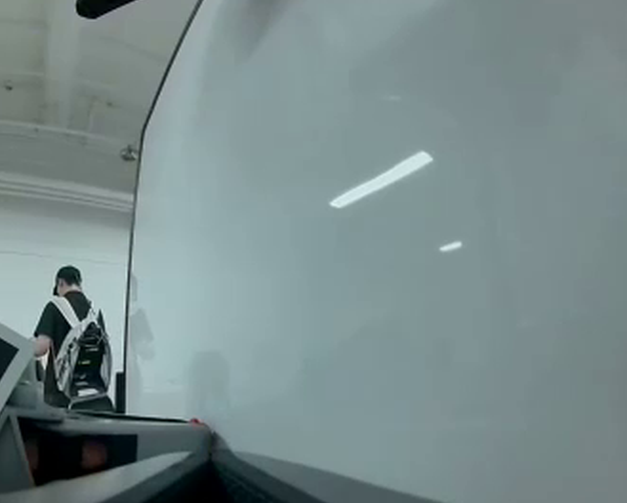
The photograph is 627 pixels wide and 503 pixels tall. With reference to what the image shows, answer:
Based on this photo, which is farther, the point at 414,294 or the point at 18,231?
the point at 18,231

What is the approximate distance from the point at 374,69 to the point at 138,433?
0.20 metres

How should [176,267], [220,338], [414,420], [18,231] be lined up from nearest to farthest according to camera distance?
[414,420] < [220,338] < [176,267] < [18,231]

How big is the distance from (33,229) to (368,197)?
11.747 feet

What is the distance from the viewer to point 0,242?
72.93 inches

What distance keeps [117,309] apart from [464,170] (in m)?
3.39

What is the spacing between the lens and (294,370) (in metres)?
0.12

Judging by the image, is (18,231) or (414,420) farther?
(18,231)

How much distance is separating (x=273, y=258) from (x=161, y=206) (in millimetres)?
280

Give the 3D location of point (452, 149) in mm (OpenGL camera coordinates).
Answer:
(43, 31, -90)

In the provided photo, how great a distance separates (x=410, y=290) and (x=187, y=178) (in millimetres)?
254

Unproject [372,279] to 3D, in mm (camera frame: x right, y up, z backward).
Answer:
(21, -9, -106)

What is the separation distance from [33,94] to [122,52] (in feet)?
3.75

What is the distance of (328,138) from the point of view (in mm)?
132

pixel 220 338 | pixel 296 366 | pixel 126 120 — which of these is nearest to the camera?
pixel 296 366

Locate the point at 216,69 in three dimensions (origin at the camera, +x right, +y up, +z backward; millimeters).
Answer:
(-82, 181, -256)

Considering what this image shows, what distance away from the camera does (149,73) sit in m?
2.44

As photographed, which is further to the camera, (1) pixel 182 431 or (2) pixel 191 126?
(2) pixel 191 126

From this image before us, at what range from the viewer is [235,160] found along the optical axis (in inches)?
7.78

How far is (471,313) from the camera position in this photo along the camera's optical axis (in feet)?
0.26

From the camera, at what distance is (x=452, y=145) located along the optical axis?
9.1 cm

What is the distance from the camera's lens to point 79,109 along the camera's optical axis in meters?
2.45

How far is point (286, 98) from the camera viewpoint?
16.0 cm
